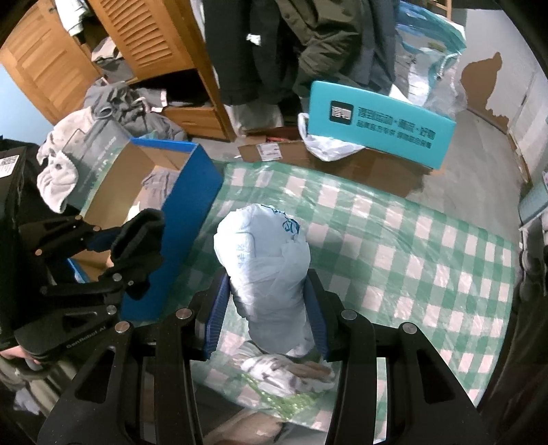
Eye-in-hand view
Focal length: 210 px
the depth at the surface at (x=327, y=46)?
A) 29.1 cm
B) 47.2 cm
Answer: A) 29.1 cm
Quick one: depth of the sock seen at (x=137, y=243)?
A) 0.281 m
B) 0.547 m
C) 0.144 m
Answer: C) 0.144 m
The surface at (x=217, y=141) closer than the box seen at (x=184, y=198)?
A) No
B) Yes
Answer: A) No
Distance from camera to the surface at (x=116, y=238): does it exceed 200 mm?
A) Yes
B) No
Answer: B) No
